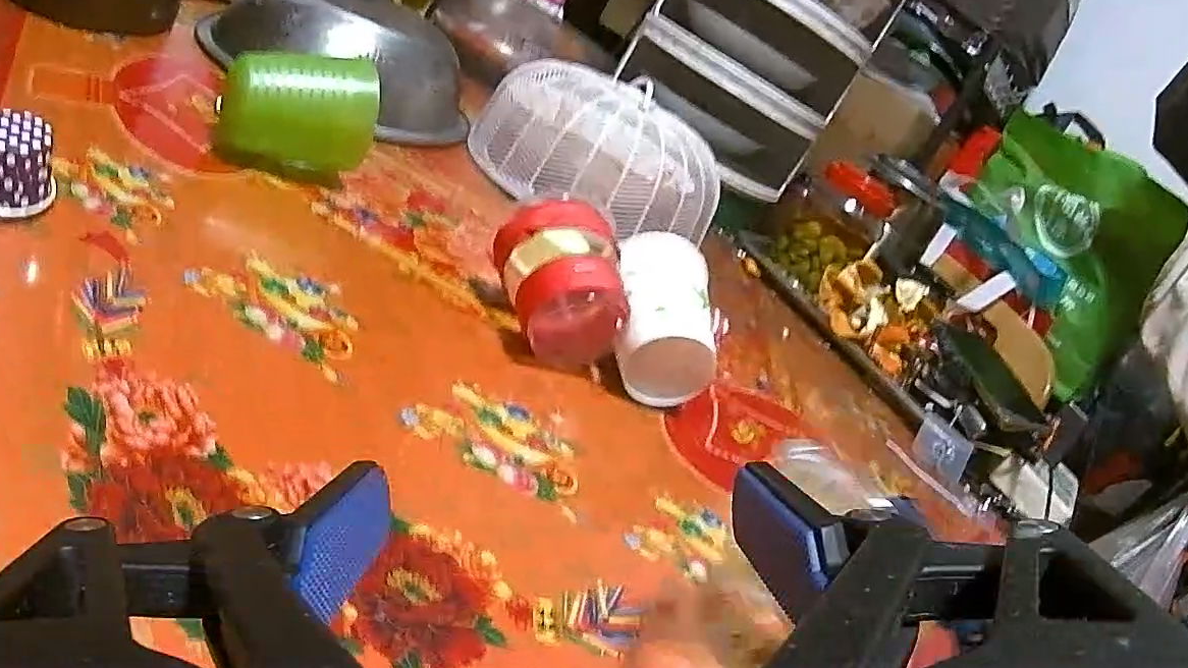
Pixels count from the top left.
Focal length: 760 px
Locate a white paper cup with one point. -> x=662, y=335
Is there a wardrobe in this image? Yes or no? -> no
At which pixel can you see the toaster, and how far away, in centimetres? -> I can't spot any toaster.
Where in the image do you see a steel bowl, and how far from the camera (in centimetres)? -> x=412, y=66, 56.0 centimeters
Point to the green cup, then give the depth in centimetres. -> x=301, y=111, 39.2 centimeters
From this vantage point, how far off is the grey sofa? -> I can't spot any grey sofa.
